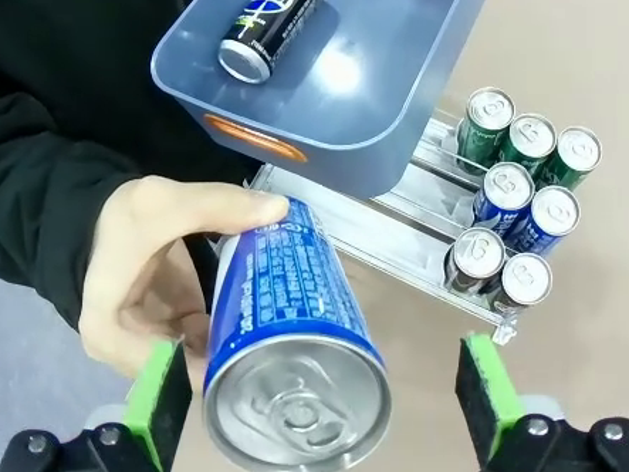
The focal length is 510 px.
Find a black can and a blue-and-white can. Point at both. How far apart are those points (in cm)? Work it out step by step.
Black can: at (273, 17), depth ≈ 40.2 cm
Blue-and-white can: at (287, 329), depth ≈ 14.4 cm
Offset in the image plane ≈ 18.3 cm
Depth offset = 40.2 - 14.4 = 25.8 cm
Total distance = √(offset in the image plane² + depth offset²) = √(18.3² + 25.8²) = 31.6 cm
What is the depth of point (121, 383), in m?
1.460
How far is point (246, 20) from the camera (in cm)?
39.8
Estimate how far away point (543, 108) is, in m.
0.668
